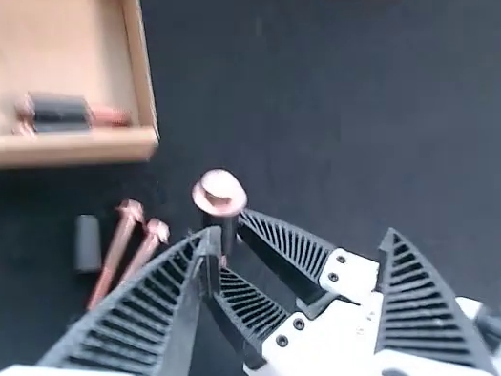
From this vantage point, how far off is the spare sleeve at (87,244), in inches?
11.5in
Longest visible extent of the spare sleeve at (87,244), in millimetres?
40mm
